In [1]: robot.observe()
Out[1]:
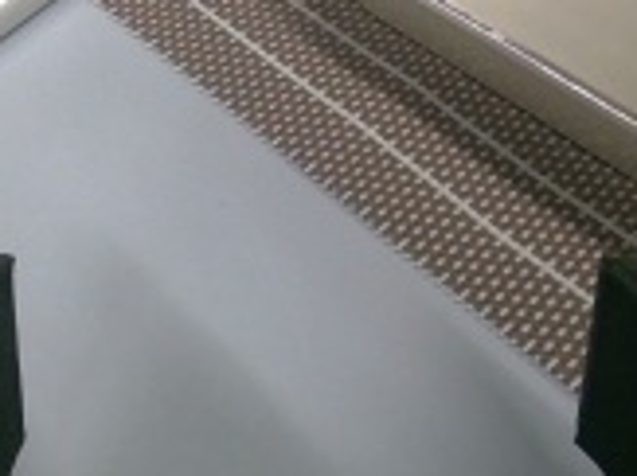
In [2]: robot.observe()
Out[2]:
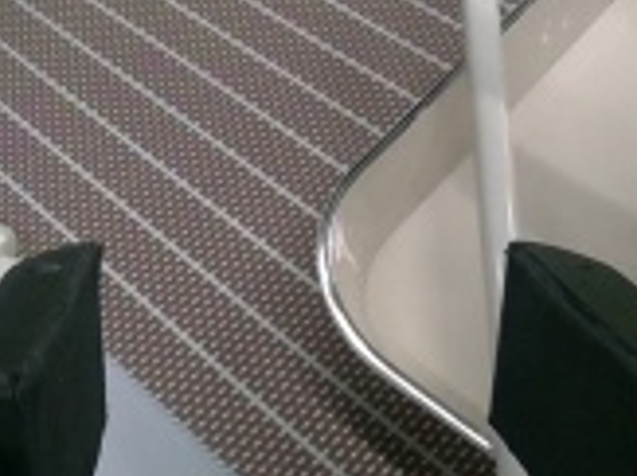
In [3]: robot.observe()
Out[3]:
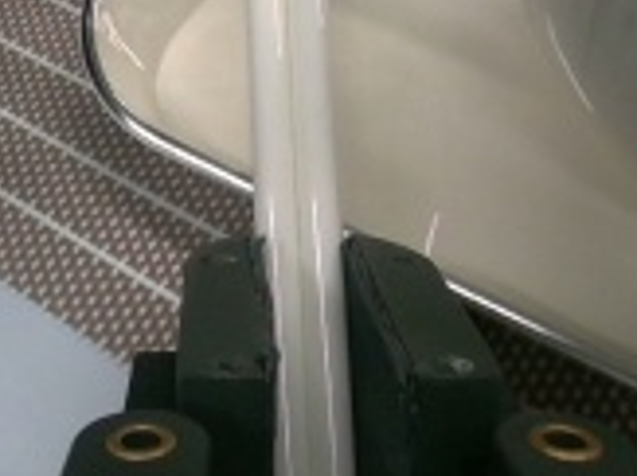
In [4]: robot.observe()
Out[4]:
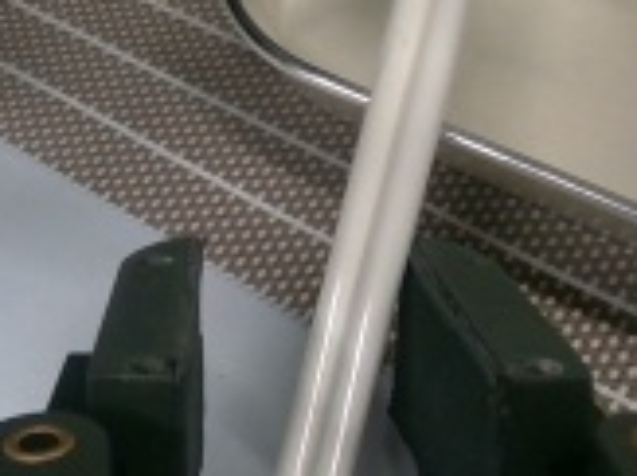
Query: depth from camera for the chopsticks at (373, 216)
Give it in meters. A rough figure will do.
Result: Close to 0.09 m.
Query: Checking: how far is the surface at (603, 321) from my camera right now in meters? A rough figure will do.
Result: 0.12 m.
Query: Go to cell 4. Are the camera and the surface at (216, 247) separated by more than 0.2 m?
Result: nope
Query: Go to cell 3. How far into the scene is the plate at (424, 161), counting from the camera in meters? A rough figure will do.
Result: The plate at (424, 161) sits about 0.14 m away.
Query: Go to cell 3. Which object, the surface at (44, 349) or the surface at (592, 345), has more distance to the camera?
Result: It's the surface at (44, 349).
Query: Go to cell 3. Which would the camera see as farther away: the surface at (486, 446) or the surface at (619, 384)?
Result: The surface at (619, 384) is more distant.
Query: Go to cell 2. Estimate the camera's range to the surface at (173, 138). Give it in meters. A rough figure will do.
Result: Around 0.19 m.
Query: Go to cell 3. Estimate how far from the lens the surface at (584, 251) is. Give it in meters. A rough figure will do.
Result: About 0.13 m from the camera.
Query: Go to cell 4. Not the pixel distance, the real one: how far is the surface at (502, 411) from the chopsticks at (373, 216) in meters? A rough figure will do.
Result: My estimate is 0.03 m.
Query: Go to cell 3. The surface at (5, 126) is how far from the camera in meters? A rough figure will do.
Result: Its depth is about 0.14 m.
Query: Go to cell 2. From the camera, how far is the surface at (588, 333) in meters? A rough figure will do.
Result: 0.08 m.
